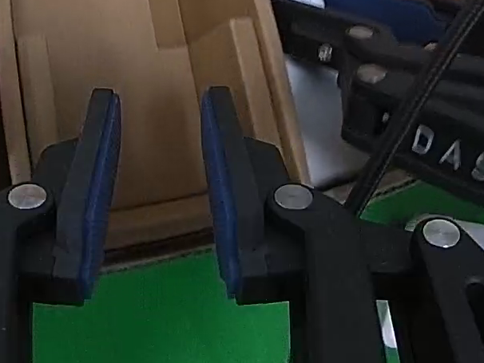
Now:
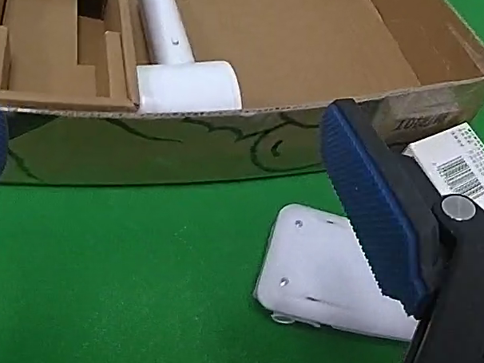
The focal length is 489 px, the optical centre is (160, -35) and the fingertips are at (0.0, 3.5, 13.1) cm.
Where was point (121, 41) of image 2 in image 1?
[257, 33]
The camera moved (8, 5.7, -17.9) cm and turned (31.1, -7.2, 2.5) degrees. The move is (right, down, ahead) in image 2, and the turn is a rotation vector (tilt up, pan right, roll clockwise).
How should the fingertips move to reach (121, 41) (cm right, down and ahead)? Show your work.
In image 1: (257, 33)
Lens distortion: small
With the camera's turn undone = (257, 33) rotated by (-31.1, 7.2, -2.5) degrees = (373, 364)
Shift in y = 364 - 41 = 323 px
Pixels from centre = 364 - (-35) = 399 px
Depth = (focal length · move down - pixels from centre · move ahead) / shift = (489 · 5.7 - 399 · (-17.9)) / 323 = (2787.3 - (-7142.1)) / 323 = 9929.4 / 323 = 30.7 cm
Right of the camera = (x - centre x) · depth / focal length = (121 - 160) · 30.7 / 489 = -2.4 cm
Down from the camera = (y - centre y) · depth / focal length = (41 - (-35)) · 30.7 / 489 = 4.8 cm
Offset = (right, down, depth) - fingertips = (-2.4, 4.8, 30.7) - (0.0, 3.5, 13.1) = (-2.4, 1.3, 17.6) cm
Between the fingers? no
